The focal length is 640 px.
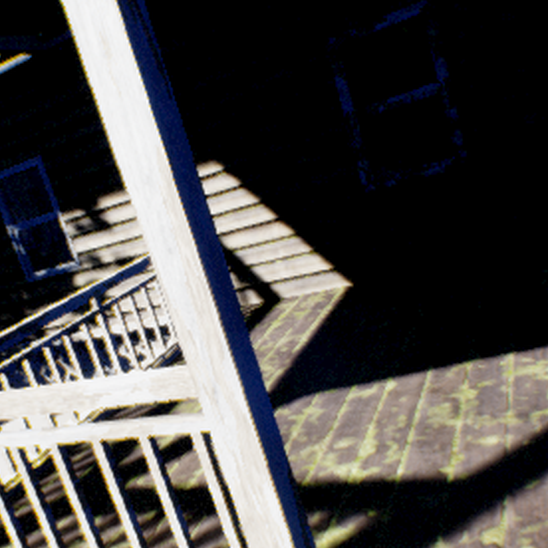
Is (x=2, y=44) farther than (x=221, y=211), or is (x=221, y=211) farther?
(x=221, y=211)

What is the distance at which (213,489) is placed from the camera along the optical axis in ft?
8.36

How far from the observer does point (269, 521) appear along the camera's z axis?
7.92 ft

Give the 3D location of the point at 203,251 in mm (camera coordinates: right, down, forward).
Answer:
(-259, -74, 2221)

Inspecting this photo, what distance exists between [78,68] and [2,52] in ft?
6.08

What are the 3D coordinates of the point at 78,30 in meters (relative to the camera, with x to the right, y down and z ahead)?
(-0.66, -0.80, 2.08)

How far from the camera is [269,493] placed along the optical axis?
2374 millimetres

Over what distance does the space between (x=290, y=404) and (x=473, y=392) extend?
4.04 feet

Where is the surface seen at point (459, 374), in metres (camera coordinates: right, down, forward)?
(1.18, 0.67, 4.35)

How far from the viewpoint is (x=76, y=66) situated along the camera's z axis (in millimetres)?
7687

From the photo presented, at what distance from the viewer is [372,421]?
157 inches

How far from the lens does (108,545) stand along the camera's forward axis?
132 inches

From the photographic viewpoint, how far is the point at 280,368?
536cm

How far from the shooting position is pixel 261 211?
24.5 ft

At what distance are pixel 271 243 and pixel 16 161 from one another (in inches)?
147

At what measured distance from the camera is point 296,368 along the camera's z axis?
207 inches

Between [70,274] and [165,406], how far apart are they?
408 cm

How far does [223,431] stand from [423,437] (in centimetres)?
168

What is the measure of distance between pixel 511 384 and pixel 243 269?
4.21 m
